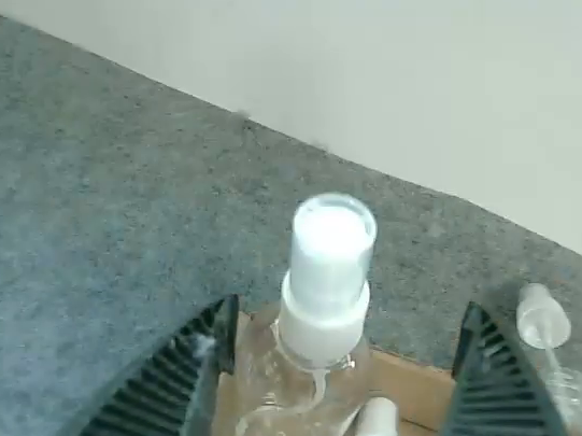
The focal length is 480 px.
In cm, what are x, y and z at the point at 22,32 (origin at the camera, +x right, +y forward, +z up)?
(-22.5, 40.7, 15.5)

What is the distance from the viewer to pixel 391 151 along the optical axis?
333mm

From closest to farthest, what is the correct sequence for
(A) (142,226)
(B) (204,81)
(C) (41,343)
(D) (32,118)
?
(C) (41,343) → (A) (142,226) → (D) (32,118) → (B) (204,81)

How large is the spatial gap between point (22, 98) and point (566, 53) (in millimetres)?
347

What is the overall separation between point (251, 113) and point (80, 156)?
12.5 centimetres

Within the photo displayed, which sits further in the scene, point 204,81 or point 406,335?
point 204,81

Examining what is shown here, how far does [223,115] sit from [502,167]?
0.656 ft

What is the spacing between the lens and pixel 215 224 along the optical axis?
291 millimetres

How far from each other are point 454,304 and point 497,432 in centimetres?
20.2

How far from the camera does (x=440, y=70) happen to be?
11.32 inches

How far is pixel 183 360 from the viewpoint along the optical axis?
3.91 inches

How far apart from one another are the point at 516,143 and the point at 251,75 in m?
0.183

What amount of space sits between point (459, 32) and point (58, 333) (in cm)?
26.0

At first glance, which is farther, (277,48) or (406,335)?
(277,48)

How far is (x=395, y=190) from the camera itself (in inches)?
13.13

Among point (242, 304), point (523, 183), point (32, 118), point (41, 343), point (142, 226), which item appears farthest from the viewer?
point (32, 118)

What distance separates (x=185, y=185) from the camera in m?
0.309

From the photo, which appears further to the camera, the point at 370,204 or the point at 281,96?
the point at 281,96

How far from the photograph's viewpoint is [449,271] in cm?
28.9

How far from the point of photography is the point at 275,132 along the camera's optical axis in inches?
14.27

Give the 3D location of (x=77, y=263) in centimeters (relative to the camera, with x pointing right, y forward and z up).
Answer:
(-11.3, 25.8, -2.4)

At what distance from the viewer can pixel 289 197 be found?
0.316 metres

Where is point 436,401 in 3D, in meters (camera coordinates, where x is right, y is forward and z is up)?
(0.062, 0.208, -0.078)
